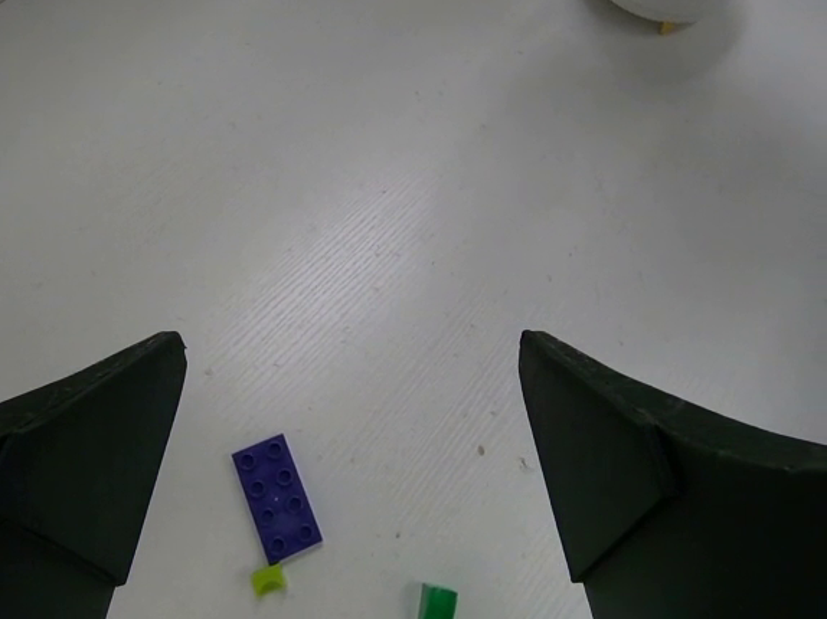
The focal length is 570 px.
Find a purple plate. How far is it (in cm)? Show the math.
Pixel: (278, 498)
Endpoints: (255, 445), (297, 555)
Apparent size = √((297 - 255)² + (555 - 445)²) = 118 px
True size ≈ 6.4 cm
Depth = focal length · true size / apparent size = 570 · 6.4 / 118 = 30.9 cm
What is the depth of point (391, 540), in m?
0.320
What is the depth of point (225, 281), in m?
0.368
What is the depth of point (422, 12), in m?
0.475
